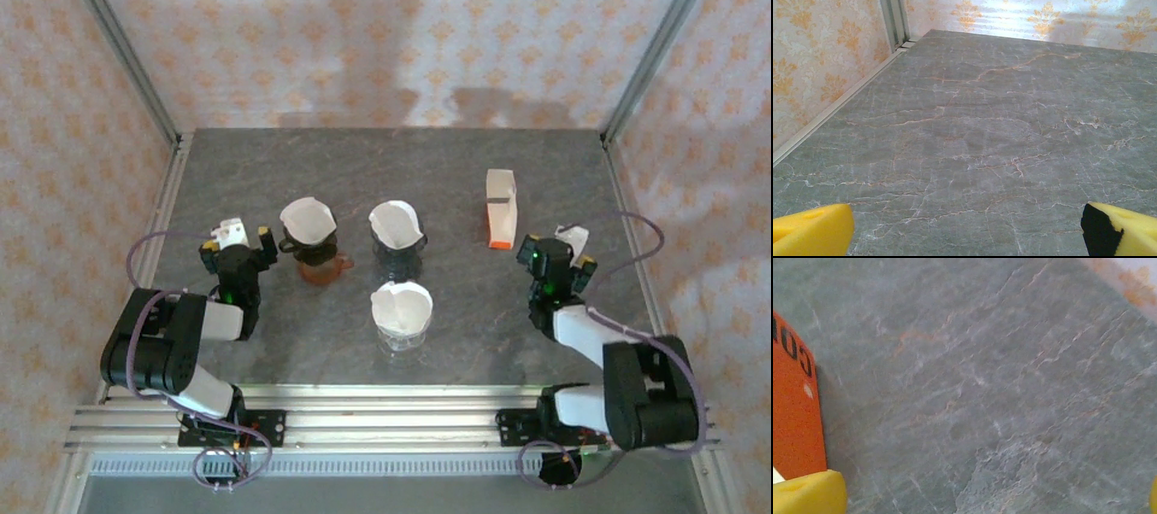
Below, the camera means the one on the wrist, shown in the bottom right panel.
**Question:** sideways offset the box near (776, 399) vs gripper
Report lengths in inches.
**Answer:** 4 in to the left, more or less.

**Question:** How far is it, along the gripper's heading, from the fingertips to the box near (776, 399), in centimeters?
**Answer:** The box near (776, 399) is 6 cm ahead.

